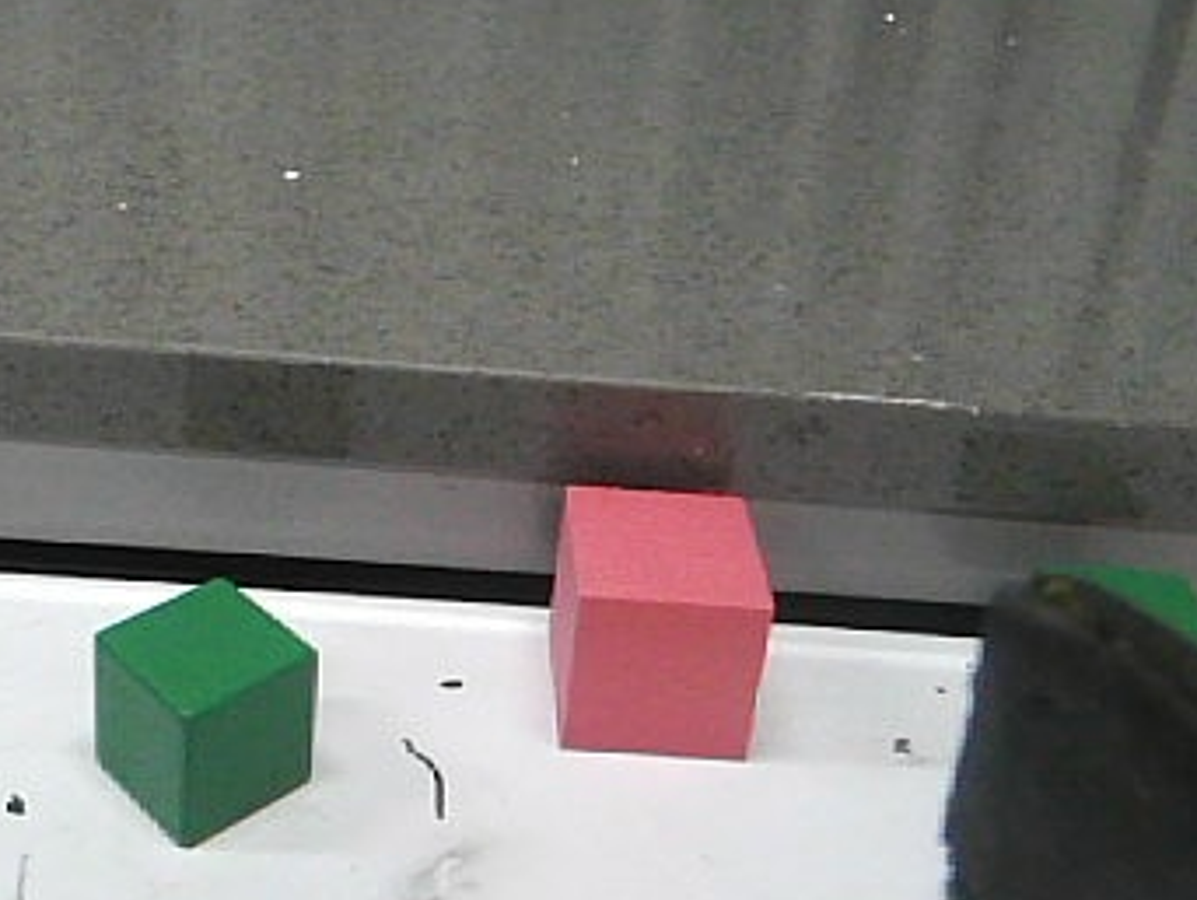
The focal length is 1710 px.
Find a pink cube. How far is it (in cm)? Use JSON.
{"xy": [663, 611], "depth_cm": 51.9}
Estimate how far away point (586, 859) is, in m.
0.50
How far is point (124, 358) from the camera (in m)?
0.57
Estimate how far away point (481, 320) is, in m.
0.60
